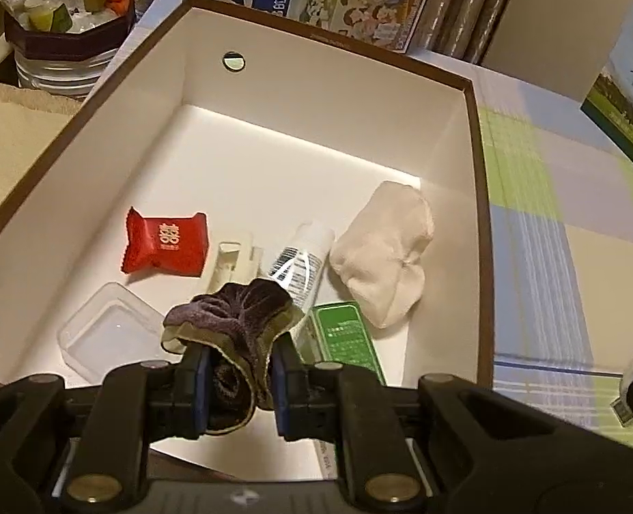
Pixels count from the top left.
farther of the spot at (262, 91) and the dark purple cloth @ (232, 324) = spot at (262, 91)
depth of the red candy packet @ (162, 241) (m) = 0.33
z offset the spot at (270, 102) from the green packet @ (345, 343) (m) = 0.16
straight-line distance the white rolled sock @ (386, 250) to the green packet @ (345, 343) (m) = 0.08
